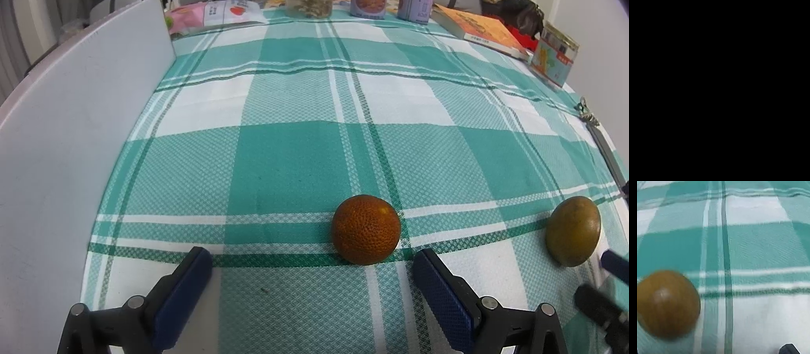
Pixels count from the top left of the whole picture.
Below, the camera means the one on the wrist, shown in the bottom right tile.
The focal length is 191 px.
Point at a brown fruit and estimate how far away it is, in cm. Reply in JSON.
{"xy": [666, 309], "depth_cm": 11.1}
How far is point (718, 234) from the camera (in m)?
0.201
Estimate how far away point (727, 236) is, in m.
0.197
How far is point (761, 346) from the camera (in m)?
0.125
